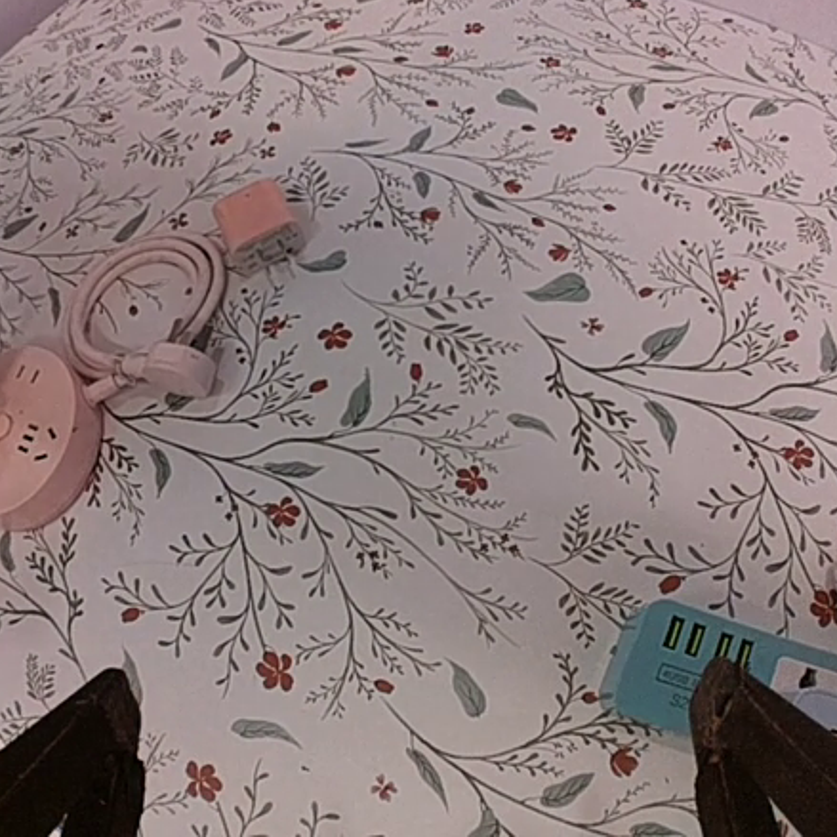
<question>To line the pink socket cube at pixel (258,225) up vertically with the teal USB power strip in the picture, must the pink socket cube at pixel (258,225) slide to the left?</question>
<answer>no</answer>
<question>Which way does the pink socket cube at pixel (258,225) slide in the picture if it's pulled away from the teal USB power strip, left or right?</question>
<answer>left</answer>
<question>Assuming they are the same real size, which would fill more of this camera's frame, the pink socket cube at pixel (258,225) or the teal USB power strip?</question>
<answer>the teal USB power strip</answer>
